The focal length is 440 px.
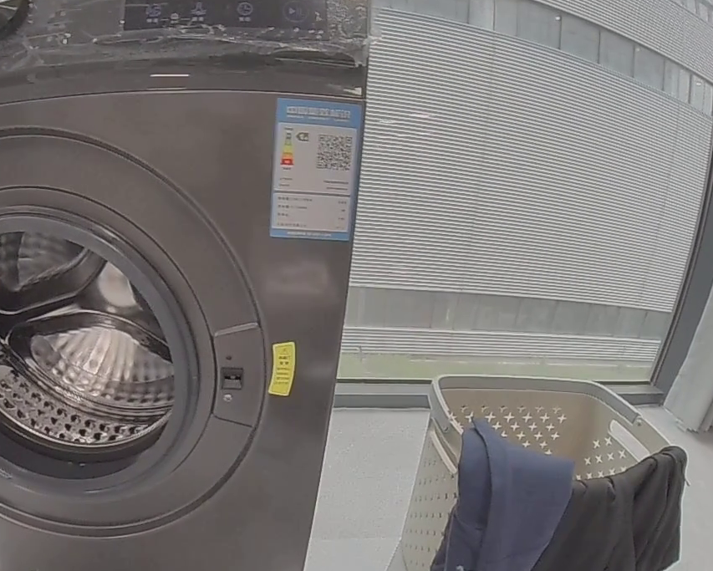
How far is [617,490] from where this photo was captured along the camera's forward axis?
0.533 meters

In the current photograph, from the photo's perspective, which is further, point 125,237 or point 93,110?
point 125,237

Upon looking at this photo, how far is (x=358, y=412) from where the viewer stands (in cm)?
123.5

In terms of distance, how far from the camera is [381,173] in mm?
1189

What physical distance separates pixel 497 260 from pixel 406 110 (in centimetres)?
50.4

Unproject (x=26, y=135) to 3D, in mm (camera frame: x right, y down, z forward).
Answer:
(-254, -135, 282)

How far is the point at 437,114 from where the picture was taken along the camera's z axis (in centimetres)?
118.7

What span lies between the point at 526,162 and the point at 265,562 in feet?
4.061

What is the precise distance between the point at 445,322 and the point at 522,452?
86.5 centimetres

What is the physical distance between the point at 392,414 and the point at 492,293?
0.480m

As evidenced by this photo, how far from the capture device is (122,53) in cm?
28.1

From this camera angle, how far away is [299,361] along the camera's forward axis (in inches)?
15.39

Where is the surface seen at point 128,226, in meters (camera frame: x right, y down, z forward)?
(-0.185, -0.054, 0.330)

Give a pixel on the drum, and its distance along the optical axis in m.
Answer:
[65, 349], 0.601 m

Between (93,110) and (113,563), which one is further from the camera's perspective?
(113,563)

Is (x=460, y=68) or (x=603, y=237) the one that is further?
(x=603, y=237)

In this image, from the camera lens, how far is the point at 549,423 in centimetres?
80.2

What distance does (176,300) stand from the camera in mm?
359
